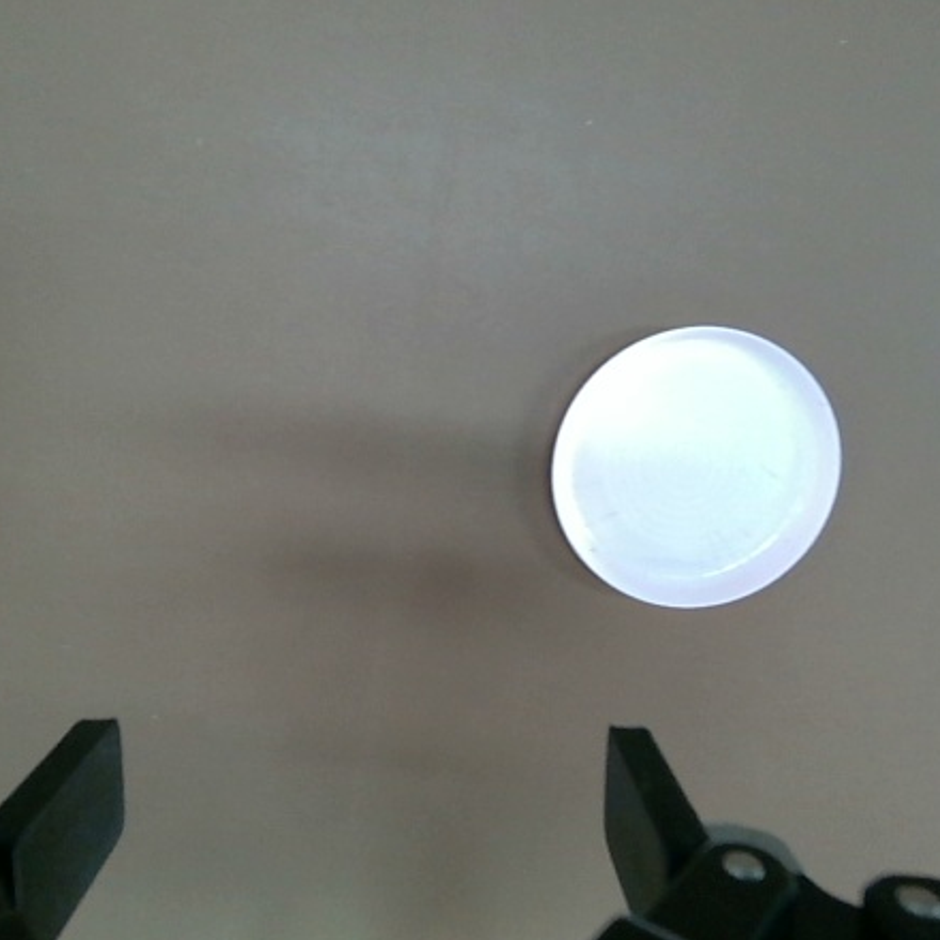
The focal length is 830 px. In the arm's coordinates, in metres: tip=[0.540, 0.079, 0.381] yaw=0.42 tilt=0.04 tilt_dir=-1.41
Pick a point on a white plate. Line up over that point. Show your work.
White plate: at (697, 471)
Spot straight below the gripper: (410, 443)
Offset right in the image: about 0.189 m
Offset up in the image: about -0.020 m
Image right, in the arm's axes = (cos(yaw), sin(yaw)) = (cos(0.42), sin(0.42)) = (0.913, 0.408)
Image up, in the arm's axes = (-sin(yaw), cos(yaw)) = (-0.408, 0.913)
Move = offset right * image right + offset up * image up = 0.189 * (0.913, 0.408) + (-0.020) * (-0.408, 0.913) = (0.181, 0.059) m
New position = tip + move = (0.540, 0.079) + (0.181, 0.059) = (0.721, 0.138) m
Length of the move = sqrt(0.181^2 + 0.059^2) = 0.190 m
Lined up before the move (within 0.02 m)? 0.190 >= 0.02, so no
